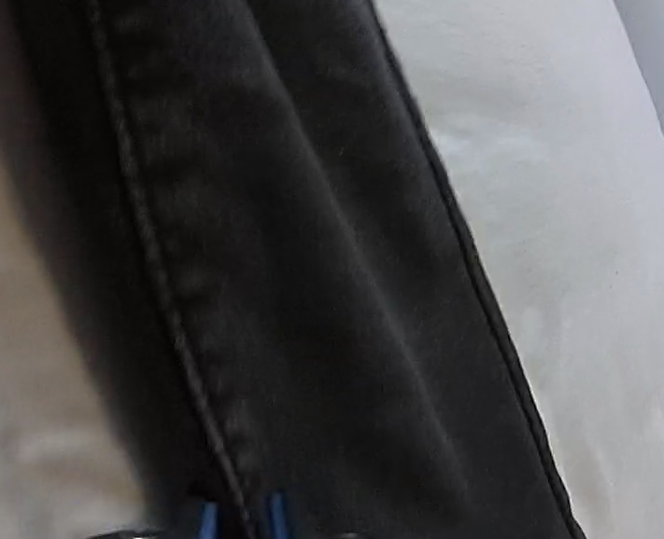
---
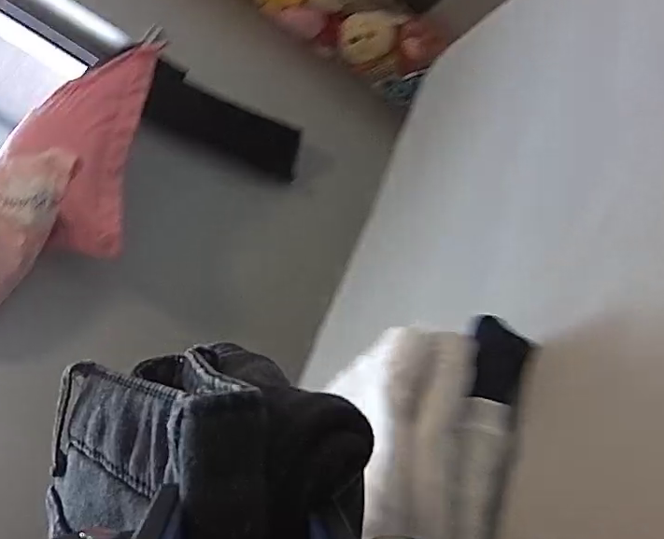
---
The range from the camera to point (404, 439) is 40.8 cm.
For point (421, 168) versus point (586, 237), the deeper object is point (421, 168).
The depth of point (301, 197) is 177.3 cm.
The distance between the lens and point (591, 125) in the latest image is 58.2 cm.
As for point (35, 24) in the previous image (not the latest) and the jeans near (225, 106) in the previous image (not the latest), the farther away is the jeans near (225, 106) in the previous image (not the latest).
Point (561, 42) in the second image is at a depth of 71.8 cm.
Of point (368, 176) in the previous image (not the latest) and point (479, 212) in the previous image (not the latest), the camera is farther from point (479, 212) in the previous image (not the latest).
